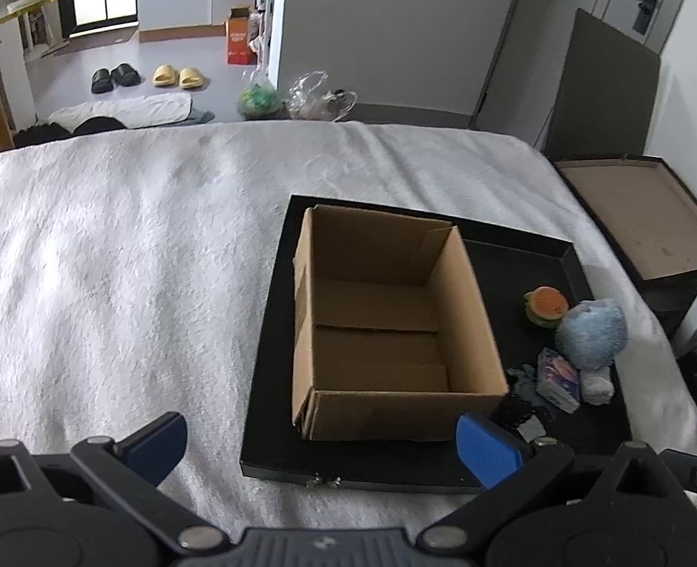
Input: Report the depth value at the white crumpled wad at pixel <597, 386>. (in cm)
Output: 37.6 cm
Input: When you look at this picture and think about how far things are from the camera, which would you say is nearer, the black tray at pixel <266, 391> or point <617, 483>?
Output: point <617, 483>
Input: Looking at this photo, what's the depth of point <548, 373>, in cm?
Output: 36.4 cm
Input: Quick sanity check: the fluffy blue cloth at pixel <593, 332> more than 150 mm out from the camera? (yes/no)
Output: yes
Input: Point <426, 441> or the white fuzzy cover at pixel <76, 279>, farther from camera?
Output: the white fuzzy cover at pixel <76, 279>
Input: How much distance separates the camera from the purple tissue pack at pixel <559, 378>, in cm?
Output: 36.2 cm
